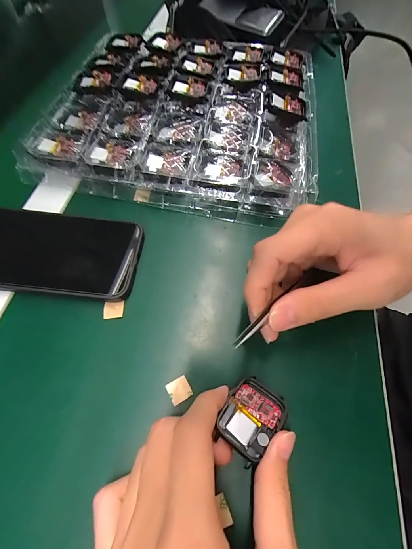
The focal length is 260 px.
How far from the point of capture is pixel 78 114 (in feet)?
0.96

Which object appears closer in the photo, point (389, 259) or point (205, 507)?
point (205, 507)

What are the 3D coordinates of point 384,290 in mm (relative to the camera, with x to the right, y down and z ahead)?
(106, 9, 155)

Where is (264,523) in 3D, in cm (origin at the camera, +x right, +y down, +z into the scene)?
(2.9, 12.3, 13.0)

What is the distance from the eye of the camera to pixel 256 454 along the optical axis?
6.26 inches

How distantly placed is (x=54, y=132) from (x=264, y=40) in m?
0.30

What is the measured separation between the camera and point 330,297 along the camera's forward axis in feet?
0.52

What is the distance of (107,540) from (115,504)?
0.01 meters

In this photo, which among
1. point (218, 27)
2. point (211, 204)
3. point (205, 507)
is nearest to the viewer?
point (205, 507)

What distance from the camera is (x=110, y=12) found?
1.12 m

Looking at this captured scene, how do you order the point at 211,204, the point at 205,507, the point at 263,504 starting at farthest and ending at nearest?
the point at 211,204, the point at 263,504, the point at 205,507

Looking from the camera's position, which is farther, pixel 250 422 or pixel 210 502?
pixel 250 422

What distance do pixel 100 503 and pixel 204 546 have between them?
7.2cm

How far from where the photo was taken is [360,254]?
16.6 centimetres

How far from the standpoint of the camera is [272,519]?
0.13 m

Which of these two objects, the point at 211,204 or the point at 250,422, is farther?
the point at 211,204

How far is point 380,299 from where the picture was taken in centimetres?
15.8

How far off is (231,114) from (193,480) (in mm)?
323

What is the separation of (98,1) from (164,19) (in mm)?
1095

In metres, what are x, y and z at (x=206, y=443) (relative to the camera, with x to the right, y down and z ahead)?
(0.001, 0.083, 0.128)

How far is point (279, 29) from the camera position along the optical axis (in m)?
0.35

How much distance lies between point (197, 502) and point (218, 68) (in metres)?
0.41

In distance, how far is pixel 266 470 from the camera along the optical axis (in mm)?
146
